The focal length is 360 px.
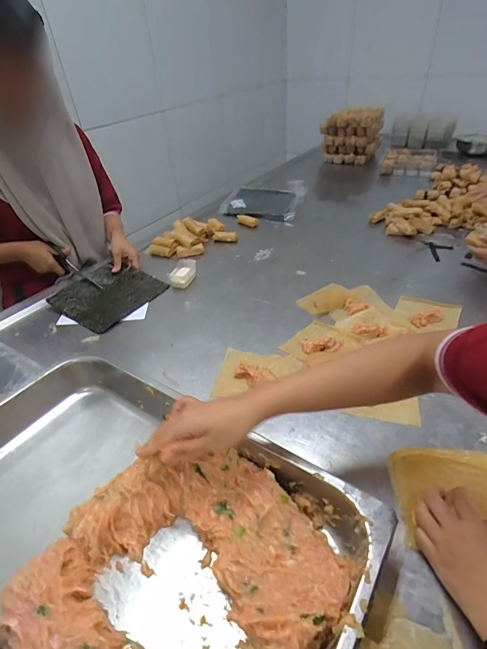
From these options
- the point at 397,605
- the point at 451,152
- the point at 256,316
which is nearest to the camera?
the point at 397,605

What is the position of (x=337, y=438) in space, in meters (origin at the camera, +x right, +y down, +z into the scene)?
(0.135, 0.163, 0.514)

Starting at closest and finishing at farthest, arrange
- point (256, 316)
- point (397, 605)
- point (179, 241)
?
1. point (397, 605)
2. point (256, 316)
3. point (179, 241)

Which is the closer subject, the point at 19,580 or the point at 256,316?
the point at 19,580

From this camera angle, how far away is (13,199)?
80.3 centimetres

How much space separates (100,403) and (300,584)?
0.388 metres

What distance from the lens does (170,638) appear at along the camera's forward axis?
34.8 centimetres

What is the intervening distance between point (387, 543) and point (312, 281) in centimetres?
59.2

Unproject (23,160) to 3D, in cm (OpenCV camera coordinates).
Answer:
(-48.2, -36.0, 78.7)

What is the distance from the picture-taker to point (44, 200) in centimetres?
84.1

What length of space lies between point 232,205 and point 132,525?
1.017 meters

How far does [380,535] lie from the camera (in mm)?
352

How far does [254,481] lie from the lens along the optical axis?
16.57 inches

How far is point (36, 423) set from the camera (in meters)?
0.555

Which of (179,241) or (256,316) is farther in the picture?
(179,241)

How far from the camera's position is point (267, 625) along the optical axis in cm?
32.3

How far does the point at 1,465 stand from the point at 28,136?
66.8 cm

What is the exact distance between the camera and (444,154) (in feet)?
4.634

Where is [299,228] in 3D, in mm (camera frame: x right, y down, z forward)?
(165, -284, 1058)

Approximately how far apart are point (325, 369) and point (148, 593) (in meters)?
0.303

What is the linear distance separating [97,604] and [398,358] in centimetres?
40.6

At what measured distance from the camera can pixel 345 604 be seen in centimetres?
32.5

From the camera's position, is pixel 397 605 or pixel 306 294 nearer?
pixel 397 605
